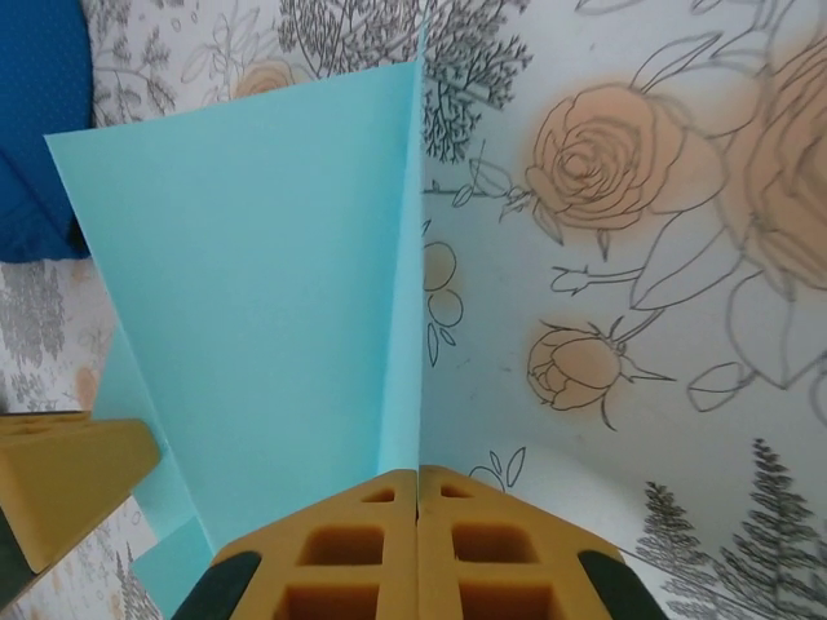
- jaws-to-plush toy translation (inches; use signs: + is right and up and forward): (-6.8, +3.2, +7.7)
